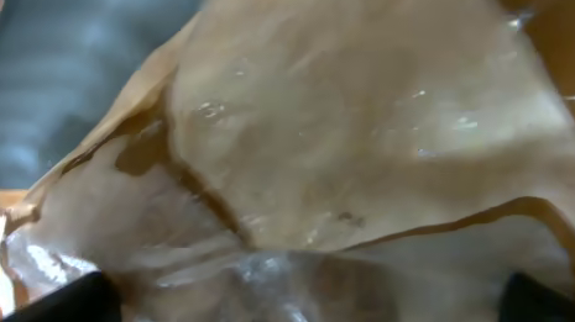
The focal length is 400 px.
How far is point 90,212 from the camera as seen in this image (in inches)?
3.57

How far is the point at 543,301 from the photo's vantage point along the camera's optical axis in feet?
0.253

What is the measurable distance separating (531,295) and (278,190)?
5.7 centimetres

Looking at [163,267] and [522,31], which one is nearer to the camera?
[522,31]

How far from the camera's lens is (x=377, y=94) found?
0.076 m

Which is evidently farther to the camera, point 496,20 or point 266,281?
point 266,281

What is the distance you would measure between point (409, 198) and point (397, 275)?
2.0 cm

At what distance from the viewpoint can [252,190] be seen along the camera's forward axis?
8.5 centimetres

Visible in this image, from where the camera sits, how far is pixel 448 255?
0.083m

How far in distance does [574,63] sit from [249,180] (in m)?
0.065

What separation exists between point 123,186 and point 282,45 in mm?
46

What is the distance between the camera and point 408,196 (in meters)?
0.079

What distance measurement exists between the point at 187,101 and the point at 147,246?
3.4 centimetres

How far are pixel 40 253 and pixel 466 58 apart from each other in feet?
0.334

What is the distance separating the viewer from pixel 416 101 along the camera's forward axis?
0.246 ft

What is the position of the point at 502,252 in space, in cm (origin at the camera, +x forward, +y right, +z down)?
(8.0, 4.4, 1.9)

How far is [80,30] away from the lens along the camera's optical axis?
0.099m

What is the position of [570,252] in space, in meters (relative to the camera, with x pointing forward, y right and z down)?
(0.076, 0.055, 0.018)

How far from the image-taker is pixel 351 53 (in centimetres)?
7.4

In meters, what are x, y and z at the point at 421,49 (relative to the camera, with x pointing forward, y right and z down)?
(0.071, 0.024, -0.020)
